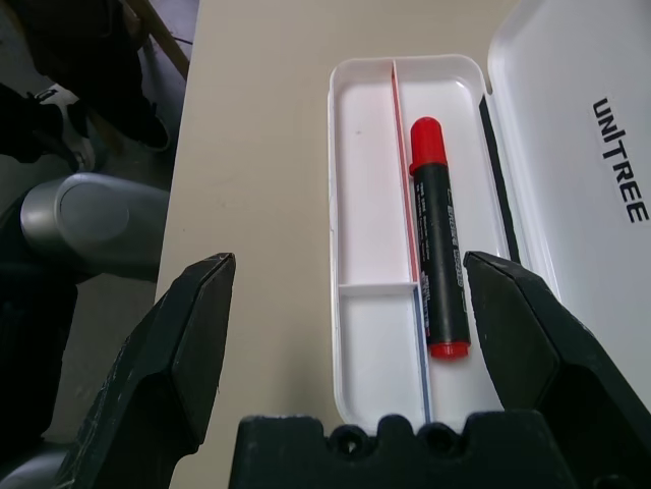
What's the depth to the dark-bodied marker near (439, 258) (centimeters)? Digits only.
17.5

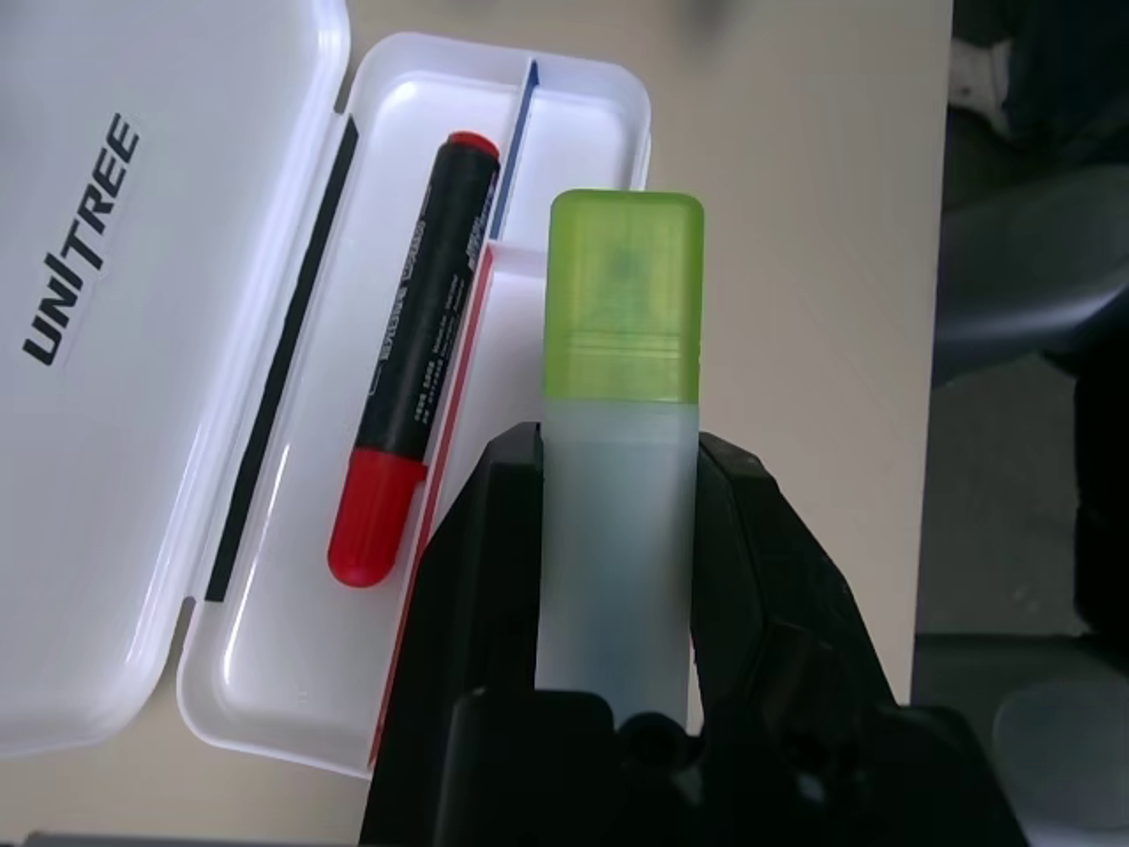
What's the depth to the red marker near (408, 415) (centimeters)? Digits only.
17.0

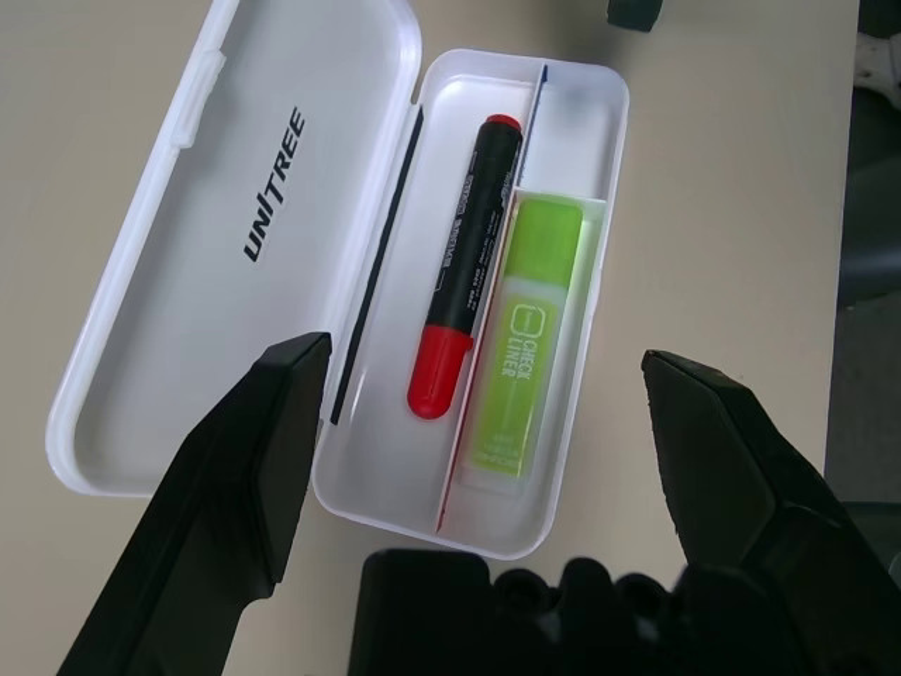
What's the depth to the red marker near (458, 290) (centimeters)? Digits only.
20.2

